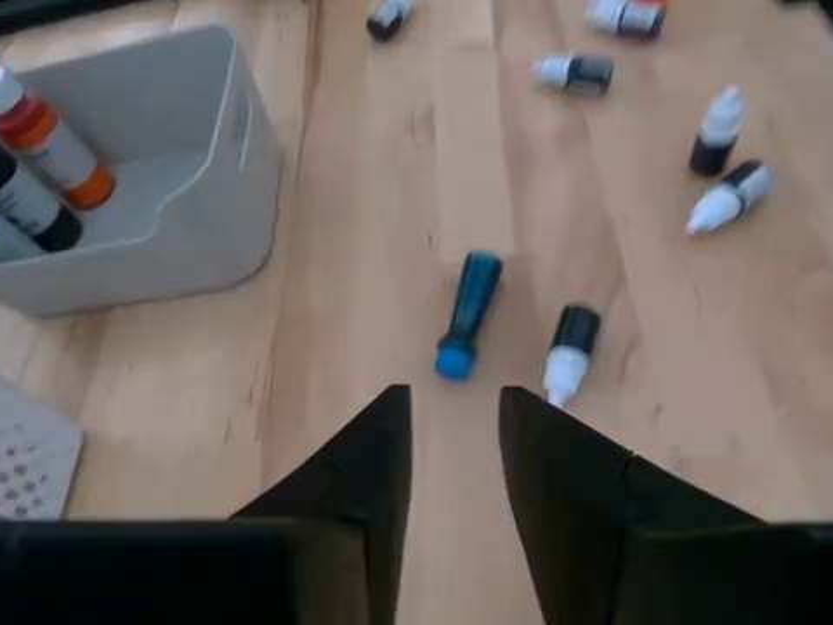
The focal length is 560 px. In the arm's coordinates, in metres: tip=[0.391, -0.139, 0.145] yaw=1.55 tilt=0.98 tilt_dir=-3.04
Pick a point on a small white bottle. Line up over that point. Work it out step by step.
Small white bottle: at (743, 188)
Spot straight below the gripper: (499, 571)
Error right in the image: about 0.136 m
Error up in the image: about 0.162 m
Image right, in the arm's axes = (cos(yaw), sin(yaw)) = (cos(1.55), sin(1.55)) = (0.021, 1.000)
Image up, in the arm's axes = (-sin(yaw), cos(yaw)) = (-1.000, 0.021)
Move = error right * image right + error up * image up = 0.136 * (0.021, 1.000) + 0.162 * (-1.000, 0.021) = (-0.159, 0.139) m
Goal = tip + move = (0.391, -0.139) + (-0.159, 0.139) = (0.232, 0.000) m
Length of the move = sqrt((-0.159)^2 + 0.139^2) = 0.211 m
Lined up to begin with (within 0.02 m)? 0.211 >= 0.02, so no
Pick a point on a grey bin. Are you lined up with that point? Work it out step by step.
Grey bin: at (157, 98)
Spot straight below the gripper: (499, 571)
Error right in the image: about -0.191 m
Error up in the image: about 0.280 m
Image right, in the arm's axes = (cos(yaw), sin(yaw)) = (cos(1.55), sin(1.55)) = (0.021, 1.000)
Image up, in the arm's axes = (-sin(yaw), cos(yaw)) = (-1.000, 0.021)
Move = error right * image right + error up * image up = -0.191 * (0.021, 1.000) + 0.280 * (-1.000, 0.021) = (-0.284, -0.185) m
Goal = tip + move = (0.391, -0.139) + (-0.284, -0.185) = (0.107, -0.324) m
Length of the move = sqrt((-0.284)^2 + (-0.185)^2) = 0.339 m
Lined up (within 0.02 m)? 0.339 >= 0.02, so no
